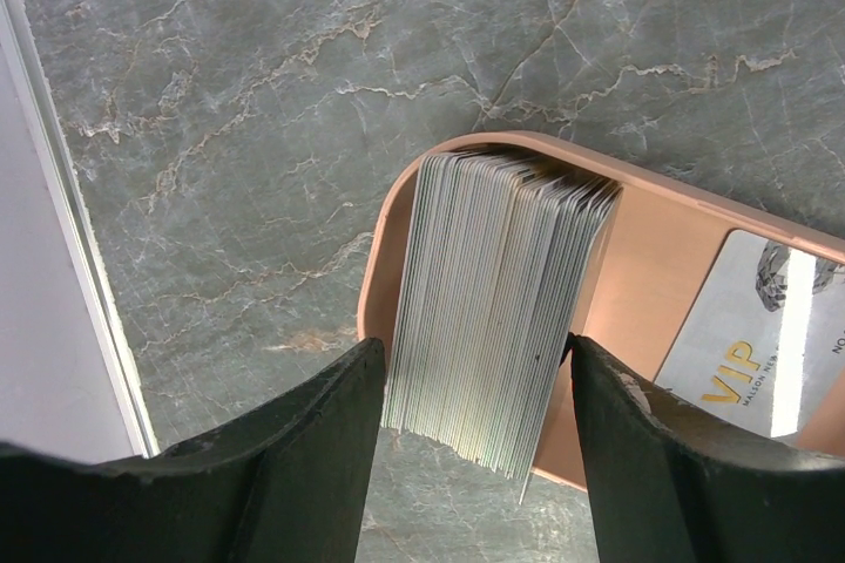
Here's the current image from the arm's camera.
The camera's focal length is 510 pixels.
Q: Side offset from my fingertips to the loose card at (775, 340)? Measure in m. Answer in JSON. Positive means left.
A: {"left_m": -0.102}
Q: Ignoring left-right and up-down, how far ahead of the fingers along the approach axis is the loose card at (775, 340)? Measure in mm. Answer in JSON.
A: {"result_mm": 13}
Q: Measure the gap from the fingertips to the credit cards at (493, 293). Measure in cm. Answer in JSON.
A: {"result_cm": 2.3}
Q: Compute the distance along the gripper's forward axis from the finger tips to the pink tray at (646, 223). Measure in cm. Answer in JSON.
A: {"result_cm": 4.5}
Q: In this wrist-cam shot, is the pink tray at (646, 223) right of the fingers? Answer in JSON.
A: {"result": true}
